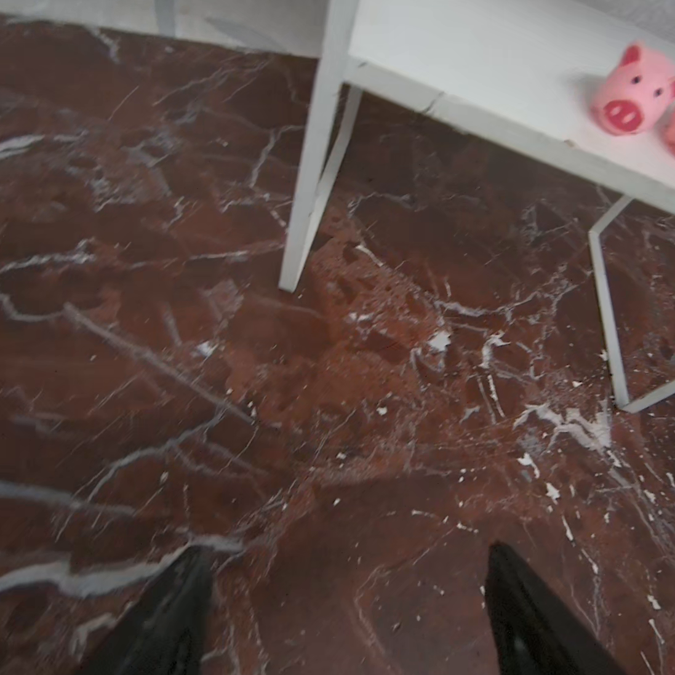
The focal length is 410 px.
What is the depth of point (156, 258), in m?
0.300
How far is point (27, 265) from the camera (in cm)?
27.3
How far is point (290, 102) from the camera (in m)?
0.434
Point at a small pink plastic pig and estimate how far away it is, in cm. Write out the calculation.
Location: (639, 90)
Endpoints: (612, 73), (661, 115)
Size in pixels = sqrt((661 - 612)**2 + (115 - 73)**2) = 65 px
Real size ~ 3.0 cm
Depth = focal length * real size / size in pixels = 410 * 3.0 / 65 = 18.9 cm
